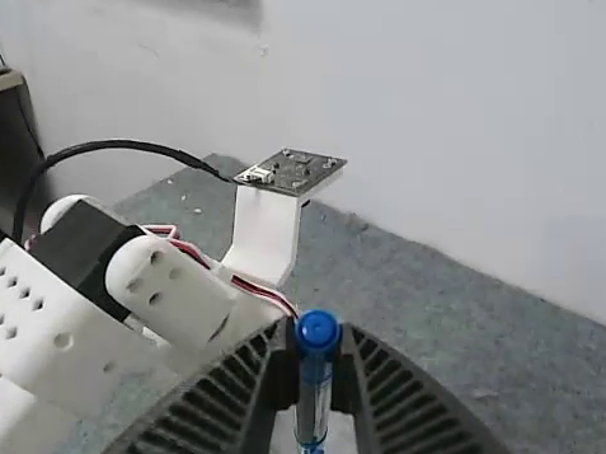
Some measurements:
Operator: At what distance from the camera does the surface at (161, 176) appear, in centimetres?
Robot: ~101.6 centimetres.
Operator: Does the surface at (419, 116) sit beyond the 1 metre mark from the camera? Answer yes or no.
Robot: No.
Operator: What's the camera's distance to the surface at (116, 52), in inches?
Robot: ~38.3 inches.
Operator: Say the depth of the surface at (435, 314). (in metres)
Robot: ~0.523 metres.
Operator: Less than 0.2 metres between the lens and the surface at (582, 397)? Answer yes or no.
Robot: No.
